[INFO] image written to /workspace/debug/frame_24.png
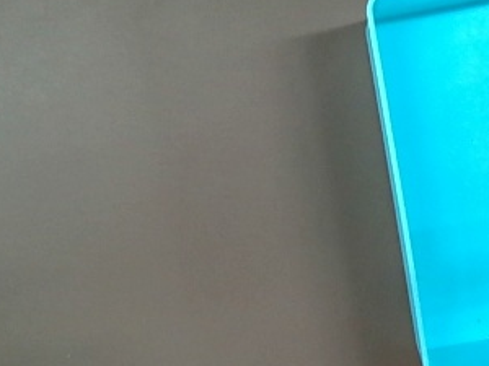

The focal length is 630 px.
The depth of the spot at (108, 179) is 0.562 m.
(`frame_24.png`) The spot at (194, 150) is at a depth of 0.552 m.
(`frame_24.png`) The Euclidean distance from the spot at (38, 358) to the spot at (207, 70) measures 0.306 m.
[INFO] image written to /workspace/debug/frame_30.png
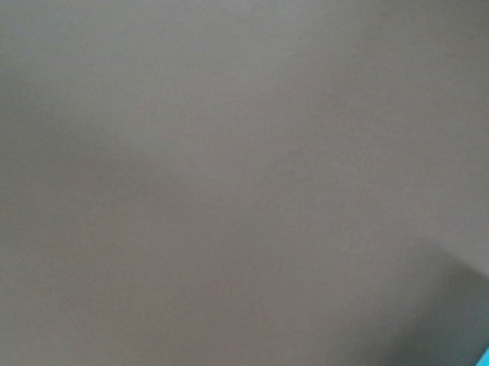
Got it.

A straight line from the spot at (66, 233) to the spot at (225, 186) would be 0.122 m long.
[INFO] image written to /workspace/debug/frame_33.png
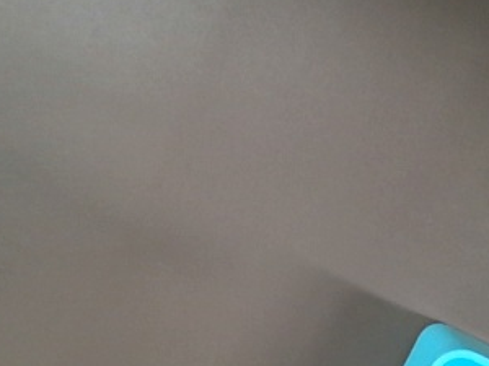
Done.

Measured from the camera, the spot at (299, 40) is 0.377 m away.
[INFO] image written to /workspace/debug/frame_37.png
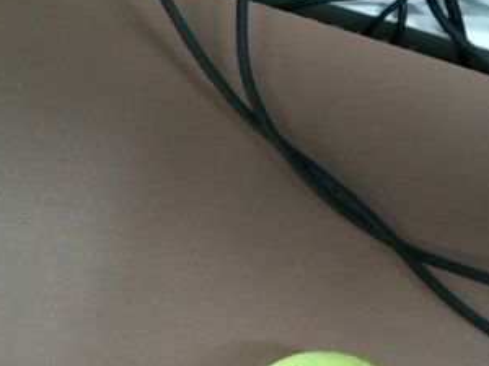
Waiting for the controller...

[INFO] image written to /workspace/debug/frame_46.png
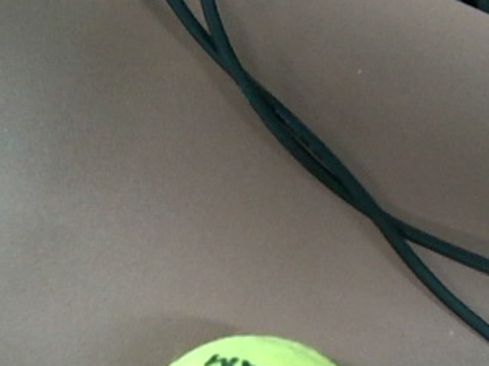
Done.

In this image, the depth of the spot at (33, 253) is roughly 0.193 m.
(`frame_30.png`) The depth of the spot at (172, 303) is 0.453 m.
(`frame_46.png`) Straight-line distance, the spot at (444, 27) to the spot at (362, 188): 0.065 m.
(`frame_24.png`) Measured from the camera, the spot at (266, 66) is 0.538 m away.
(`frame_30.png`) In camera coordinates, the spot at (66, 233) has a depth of 0.463 m.
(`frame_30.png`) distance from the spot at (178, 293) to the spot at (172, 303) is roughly 0.009 m
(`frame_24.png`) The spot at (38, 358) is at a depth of 0.589 m.
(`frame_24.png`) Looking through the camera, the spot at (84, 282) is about 0.576 m away.
